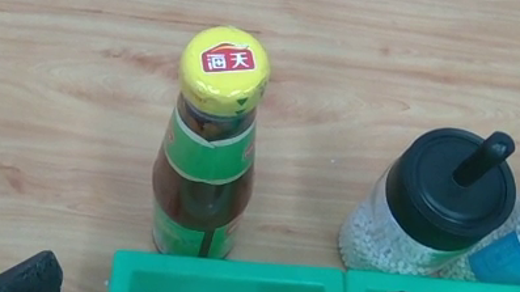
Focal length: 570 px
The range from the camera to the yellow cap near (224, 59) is 0.203 m.
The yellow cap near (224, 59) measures 0.031 m across.
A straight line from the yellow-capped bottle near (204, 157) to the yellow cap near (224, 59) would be 0.047 m long.
